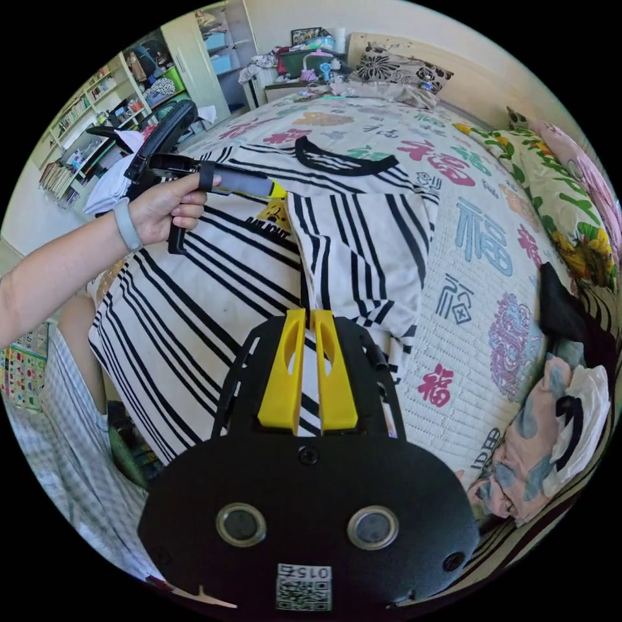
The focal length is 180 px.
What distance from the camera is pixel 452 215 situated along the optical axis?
229 mm

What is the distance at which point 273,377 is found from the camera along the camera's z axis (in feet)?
0.242

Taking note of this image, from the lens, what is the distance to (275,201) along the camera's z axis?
25.2 cm

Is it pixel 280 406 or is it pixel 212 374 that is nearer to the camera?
pixel 280 406

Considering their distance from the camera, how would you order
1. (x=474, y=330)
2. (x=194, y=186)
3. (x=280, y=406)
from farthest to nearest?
(x=474, y=330) → (x=194, y=186) → (x=280, y=406)

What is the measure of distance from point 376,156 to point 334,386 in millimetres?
433

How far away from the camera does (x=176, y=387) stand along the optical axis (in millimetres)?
198

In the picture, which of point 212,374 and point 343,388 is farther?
point 212,374

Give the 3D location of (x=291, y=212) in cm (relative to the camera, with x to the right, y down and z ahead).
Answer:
(-2.9, -13.6, 21.8)

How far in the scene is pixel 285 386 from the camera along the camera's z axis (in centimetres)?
7.0

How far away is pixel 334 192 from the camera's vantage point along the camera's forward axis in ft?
0.802

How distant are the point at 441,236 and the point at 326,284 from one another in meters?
0.198

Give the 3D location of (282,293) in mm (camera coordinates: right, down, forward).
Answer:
(-37, -27, 212)

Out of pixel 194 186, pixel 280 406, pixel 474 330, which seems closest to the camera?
pixel 280 406

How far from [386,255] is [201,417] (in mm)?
315

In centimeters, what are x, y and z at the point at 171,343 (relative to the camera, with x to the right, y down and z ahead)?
(-20.5, 3.9, 21.5)

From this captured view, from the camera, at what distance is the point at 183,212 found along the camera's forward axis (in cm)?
16.8

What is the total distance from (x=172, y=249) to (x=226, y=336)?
139 mm

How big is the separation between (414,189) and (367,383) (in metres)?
0.327

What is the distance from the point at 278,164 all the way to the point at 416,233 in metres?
0.290

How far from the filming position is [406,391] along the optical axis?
17.7cm

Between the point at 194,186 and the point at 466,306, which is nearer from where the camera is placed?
the point at 194,186

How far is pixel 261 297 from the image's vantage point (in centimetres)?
21.3
